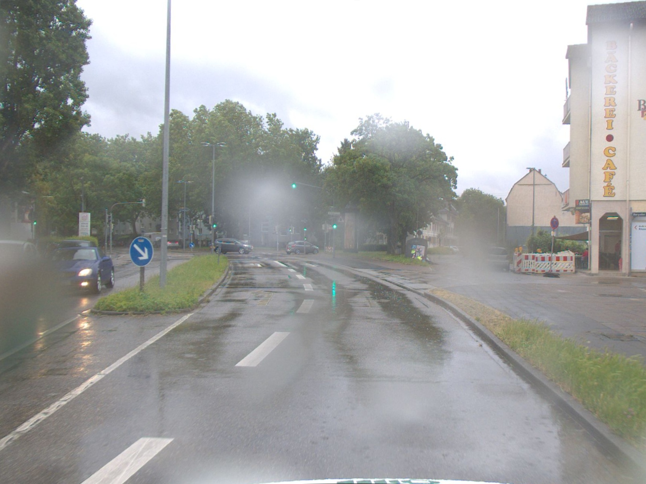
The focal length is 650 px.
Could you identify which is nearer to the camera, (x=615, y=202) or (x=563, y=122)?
(x=615, y=202)

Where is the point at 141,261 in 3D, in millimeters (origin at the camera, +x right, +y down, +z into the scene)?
(-3739, 378, 13647)

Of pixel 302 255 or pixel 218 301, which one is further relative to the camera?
pixel 302 255

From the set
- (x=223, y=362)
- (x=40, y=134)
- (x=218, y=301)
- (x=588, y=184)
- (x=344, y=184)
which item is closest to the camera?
(x=223, y=362)

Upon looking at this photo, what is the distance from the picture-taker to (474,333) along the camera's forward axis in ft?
35.9

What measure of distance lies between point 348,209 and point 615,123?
3469 cm

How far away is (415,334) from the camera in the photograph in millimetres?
10597

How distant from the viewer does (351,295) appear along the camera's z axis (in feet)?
212

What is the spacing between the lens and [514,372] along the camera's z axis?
25.0ft

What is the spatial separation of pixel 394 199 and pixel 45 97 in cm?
2762

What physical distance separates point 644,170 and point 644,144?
1.25 metres

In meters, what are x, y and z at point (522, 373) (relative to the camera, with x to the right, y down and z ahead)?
(2.39, 1.50, 7.71)

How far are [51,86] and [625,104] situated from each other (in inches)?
1167

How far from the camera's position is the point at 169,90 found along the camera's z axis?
1697 cm

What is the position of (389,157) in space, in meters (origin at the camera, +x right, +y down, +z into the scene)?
(5.33, -6.41, 51.92)

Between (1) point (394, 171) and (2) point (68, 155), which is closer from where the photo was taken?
(2) point (68, 155)

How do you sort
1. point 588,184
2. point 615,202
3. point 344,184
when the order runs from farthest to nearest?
point 344,184 > point 588,184 > point 615,202

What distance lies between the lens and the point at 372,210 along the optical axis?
60628mm

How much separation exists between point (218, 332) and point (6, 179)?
97.5ft

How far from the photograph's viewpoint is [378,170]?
155ft

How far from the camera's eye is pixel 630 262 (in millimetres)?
32137

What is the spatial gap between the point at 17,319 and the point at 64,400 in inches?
633

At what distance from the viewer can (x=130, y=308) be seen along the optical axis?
13.1m
